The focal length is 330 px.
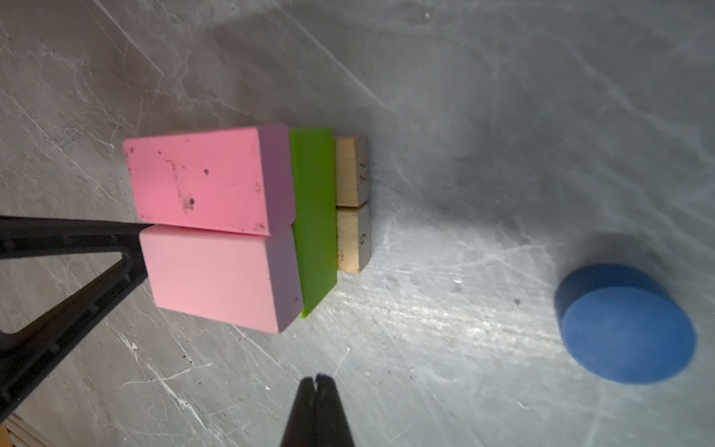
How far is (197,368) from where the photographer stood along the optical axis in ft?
0.731

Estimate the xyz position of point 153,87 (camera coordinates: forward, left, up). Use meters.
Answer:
(0.168, 0.116, 0.072)

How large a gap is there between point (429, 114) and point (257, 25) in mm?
85

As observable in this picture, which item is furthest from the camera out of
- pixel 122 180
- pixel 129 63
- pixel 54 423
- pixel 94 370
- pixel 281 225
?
pixel 54 423

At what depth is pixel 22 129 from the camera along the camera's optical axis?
9.16 inches

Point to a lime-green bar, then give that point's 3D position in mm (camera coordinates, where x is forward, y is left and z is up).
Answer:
(315, 207), at (114, 15, 5)

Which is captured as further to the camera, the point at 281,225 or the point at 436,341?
the point at 436,341

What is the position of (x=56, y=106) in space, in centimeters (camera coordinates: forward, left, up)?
(20.7, 21.9, 7.9)

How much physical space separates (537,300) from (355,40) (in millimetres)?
113

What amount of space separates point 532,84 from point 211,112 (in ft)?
0.457

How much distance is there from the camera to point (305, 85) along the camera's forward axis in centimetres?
13.6

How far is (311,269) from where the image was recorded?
0.116 metres

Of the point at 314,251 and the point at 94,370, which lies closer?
the point at 314,251

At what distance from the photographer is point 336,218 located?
0.130m

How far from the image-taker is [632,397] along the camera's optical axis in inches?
4.99

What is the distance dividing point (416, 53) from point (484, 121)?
3.3 cm

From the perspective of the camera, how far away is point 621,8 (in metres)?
0.098

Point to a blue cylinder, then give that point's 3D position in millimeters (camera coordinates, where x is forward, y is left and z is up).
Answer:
(626,323), at (107, -77, -27)

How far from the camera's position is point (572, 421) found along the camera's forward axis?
0.137m
